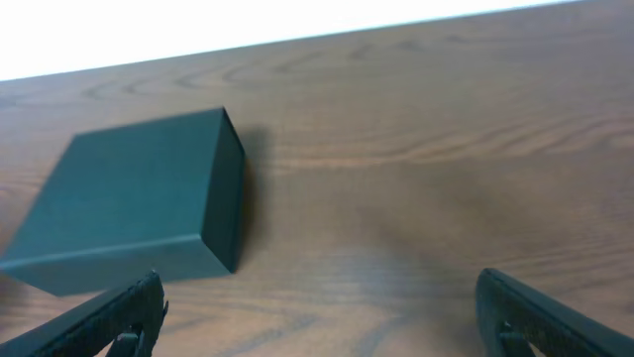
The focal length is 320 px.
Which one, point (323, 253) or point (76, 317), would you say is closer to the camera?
point (76, 317)

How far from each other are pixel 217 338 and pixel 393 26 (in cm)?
59.4

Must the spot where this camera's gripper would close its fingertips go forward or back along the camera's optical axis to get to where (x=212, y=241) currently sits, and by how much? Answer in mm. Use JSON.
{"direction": "forward", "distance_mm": 205}

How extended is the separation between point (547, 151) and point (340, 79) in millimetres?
309

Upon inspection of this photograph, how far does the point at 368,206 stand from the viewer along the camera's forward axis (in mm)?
369

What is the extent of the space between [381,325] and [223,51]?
0.593 m

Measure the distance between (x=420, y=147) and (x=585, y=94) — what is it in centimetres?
23.7

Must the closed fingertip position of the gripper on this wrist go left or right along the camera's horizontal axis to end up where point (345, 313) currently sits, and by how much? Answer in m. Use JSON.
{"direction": "right", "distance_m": 0.029}

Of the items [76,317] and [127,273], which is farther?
[127,273]

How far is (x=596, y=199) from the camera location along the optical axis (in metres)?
0.329

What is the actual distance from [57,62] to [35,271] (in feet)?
2.028

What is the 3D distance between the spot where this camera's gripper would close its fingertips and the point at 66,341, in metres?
0.058

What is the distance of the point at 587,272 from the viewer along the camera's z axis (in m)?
0.288

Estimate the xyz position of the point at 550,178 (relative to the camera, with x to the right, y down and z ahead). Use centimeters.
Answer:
(26.3, 0.1, 35.4)

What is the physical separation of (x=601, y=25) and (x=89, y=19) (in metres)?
0.923

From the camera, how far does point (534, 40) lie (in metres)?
0.517

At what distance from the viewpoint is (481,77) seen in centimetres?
47.8

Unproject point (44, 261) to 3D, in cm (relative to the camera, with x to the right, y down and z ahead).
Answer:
(-24.6, 7.7, 29.0)

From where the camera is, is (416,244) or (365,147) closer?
(416,244)

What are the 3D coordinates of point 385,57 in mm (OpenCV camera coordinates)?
(124, -207, 553)

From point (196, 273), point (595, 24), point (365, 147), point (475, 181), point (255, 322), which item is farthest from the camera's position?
point (595, 24)

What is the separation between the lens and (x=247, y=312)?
1.032 feet

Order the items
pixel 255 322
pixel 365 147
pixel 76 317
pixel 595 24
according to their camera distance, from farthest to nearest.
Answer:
pixel 595 24, pixel 365 147, pixel 255 322, pixel 76 317

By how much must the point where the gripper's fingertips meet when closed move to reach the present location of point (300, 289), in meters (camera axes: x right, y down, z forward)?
(-0.013, 0.077, 0.226)

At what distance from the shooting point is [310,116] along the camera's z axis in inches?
19.08

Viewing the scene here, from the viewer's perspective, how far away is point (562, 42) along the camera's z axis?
1.645 feet

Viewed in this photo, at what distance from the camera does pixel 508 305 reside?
0.256 feet
